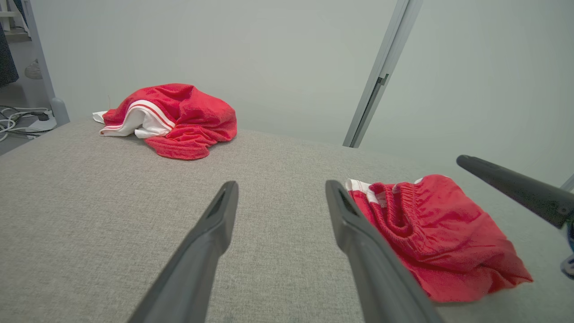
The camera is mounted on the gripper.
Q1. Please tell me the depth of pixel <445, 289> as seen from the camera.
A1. Roughly 200 mm.

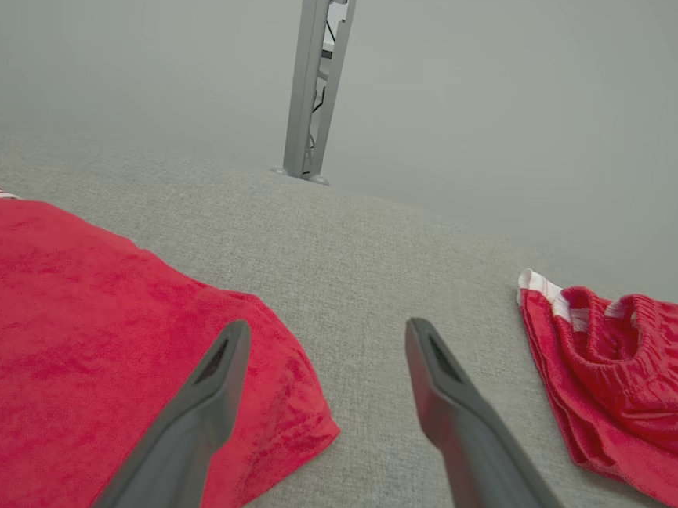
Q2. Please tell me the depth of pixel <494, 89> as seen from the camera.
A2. Roughly 593 mm.

